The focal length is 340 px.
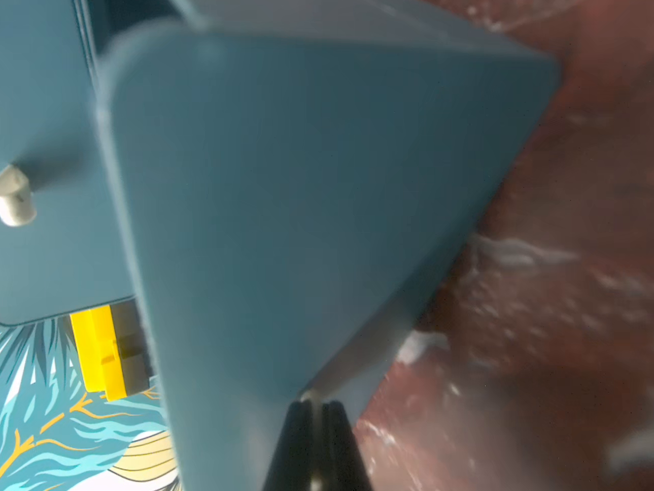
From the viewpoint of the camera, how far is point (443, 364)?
0.099 metres

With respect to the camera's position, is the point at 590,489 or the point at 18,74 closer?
the point at 590,489

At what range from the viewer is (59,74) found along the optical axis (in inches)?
4.65

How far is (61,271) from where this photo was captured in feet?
0.584

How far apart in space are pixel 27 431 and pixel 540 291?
820mm

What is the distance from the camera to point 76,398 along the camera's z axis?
63.3 cm

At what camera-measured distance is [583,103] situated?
0.191ft

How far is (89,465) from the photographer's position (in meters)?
0.608

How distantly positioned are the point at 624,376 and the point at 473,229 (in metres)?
0.036

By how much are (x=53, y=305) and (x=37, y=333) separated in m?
0.616

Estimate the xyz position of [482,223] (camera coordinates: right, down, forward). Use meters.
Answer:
(0.036, -0.005, 0.080)

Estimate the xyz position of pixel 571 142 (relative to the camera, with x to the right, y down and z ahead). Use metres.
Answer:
(0.043, -0.017, 0.061)

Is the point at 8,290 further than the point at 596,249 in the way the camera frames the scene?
Yes

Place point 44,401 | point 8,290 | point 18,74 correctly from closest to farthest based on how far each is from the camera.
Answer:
point 18,74, point 8,290, point 44,401

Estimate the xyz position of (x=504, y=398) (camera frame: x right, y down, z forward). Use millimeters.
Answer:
(41, 33, 84)

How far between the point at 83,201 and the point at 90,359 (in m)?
0.420

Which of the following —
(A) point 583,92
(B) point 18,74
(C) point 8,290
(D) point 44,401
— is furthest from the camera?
(D) point 44,401

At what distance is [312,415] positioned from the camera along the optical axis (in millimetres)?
91

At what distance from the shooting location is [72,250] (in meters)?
0.172

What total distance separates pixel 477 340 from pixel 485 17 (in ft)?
0.223

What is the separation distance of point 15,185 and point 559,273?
0.575ft

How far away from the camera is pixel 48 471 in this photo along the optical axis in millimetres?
585

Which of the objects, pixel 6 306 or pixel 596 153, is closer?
pixel 596 153
